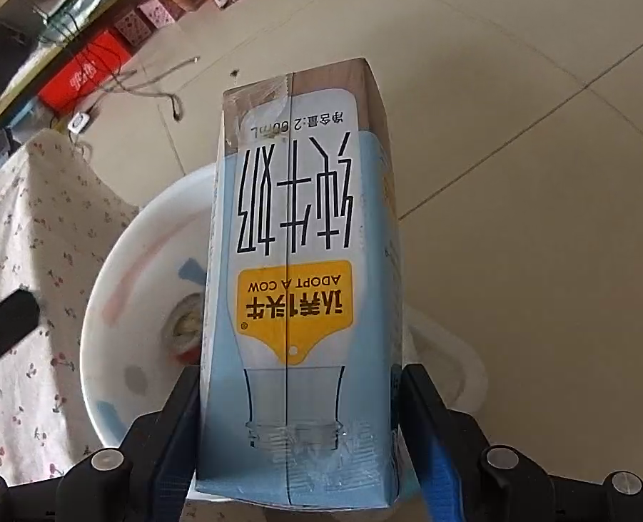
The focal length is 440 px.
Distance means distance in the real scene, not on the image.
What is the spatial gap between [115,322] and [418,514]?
1.161ft

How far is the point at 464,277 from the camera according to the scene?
0.49 m

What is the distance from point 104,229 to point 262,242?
38.0 centimetres

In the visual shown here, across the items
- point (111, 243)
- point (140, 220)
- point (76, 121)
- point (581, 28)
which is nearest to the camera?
point (140, 220)

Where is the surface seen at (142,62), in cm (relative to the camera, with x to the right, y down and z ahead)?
(-47.2, -53.1, 101.9)

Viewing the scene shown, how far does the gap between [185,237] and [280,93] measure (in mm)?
180

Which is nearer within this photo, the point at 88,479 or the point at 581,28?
the point at 88,479

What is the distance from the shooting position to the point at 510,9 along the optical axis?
0.64 m

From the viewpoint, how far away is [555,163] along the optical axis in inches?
19.79

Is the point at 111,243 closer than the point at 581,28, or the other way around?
the point at 111,243

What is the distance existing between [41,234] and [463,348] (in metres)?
0.37

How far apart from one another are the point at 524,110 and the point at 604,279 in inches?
10.43

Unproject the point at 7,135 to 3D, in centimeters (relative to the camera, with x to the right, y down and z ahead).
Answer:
(-87.3, -35.4, 96.7)

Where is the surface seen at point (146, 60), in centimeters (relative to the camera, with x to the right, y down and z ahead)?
(-45.9, -53.5, 101.6)

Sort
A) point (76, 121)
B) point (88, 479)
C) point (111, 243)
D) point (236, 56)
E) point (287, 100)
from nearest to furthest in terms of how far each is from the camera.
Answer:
point (88, 479) → point (287, 100) → point (111, 243) → point (236, 56) → point (76, 121)

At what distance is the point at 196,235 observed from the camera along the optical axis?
0.28m

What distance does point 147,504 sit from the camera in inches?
2.56

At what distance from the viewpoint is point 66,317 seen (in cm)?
27.5

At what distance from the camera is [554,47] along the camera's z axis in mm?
575

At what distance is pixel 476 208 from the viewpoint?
1.709 feet

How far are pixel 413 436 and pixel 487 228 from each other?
454 millimetres

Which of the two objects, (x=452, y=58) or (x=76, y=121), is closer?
(x=452, y=58)

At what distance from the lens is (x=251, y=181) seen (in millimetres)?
115
